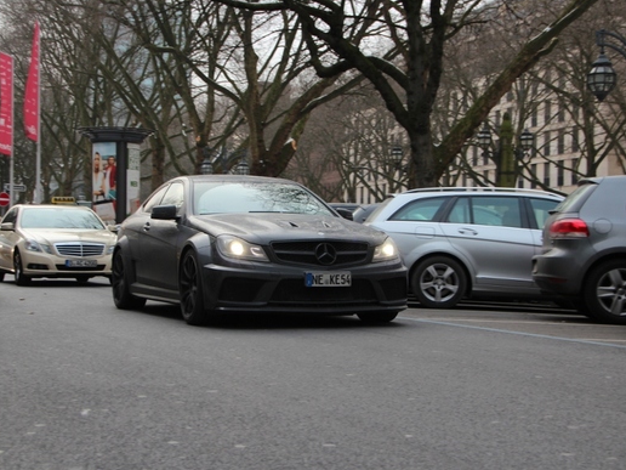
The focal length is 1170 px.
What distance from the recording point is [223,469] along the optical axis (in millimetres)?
4663

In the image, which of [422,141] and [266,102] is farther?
[266,102]

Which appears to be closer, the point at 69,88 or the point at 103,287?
the point at 103,287

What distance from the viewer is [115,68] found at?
1902 inches

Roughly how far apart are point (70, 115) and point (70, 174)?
401 cm

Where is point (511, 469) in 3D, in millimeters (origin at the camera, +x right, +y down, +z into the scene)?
(792, 935, 4694)

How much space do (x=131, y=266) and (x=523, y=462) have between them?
8.59 m

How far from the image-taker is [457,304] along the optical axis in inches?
616

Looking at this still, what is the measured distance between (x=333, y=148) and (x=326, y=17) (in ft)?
134

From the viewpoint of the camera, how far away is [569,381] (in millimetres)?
7048

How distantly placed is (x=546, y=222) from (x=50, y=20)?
92.2ft

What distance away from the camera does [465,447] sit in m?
5.09

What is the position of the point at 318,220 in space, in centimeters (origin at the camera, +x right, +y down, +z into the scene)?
(5, -14, 1102)

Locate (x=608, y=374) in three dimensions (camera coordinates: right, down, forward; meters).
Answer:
(1.86, 0.88, 7.41)

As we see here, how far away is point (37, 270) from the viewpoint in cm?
2050

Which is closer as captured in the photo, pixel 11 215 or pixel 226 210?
pixel 226 210

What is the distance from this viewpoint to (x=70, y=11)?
38.2m

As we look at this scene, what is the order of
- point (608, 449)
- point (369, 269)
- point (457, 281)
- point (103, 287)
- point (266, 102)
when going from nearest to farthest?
point (608, 449), point (369, 269), point (457, 281), point (103, 287), point (266, 102)

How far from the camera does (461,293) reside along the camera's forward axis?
1430 centimetres

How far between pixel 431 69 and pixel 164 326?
12.4 m

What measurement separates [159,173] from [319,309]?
36388 mm

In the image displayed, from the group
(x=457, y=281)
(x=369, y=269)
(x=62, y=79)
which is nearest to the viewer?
(x=369, y=269)

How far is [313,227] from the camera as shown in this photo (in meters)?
10.6
